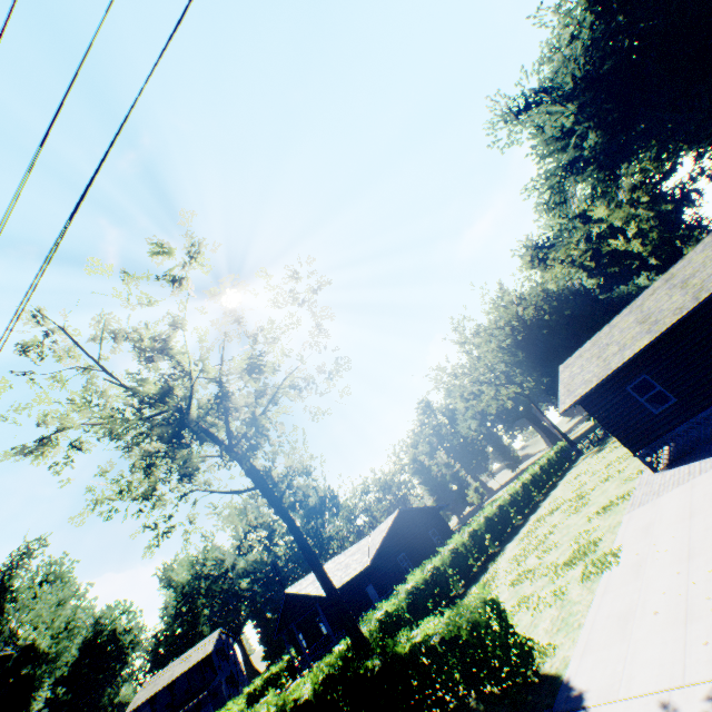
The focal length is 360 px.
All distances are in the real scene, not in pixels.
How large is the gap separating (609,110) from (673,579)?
40.0 m

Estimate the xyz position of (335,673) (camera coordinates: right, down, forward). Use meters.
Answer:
(-0.73, 11.32, 12.69)

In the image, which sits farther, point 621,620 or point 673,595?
point 621,620

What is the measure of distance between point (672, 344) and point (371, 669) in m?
17.6

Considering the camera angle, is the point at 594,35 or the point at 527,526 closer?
the point at 527,526

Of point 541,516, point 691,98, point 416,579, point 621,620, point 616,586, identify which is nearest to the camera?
point 621,620

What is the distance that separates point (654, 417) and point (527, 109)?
35.0 meters

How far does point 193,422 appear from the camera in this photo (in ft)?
58.5

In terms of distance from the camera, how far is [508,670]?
9.20m

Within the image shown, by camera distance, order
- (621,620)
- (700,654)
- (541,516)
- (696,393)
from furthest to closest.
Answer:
(541,516)
(696,393)
(621,620)
(700,654)

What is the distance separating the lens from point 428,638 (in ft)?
31.7

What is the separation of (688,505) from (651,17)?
38.4 meters

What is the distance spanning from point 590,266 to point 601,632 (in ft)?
180

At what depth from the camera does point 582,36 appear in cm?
3039

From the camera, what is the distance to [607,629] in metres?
8.48

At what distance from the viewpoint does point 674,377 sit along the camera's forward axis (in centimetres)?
1580

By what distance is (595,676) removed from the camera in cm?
733

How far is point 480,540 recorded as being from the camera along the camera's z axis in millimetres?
26797

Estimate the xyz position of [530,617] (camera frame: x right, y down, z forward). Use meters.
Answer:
(5.87, 8.83, 12.00)

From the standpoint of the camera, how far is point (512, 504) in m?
31.7

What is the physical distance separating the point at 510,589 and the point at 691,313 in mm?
14464

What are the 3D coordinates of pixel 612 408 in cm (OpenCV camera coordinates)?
(1259, 260, 1748)
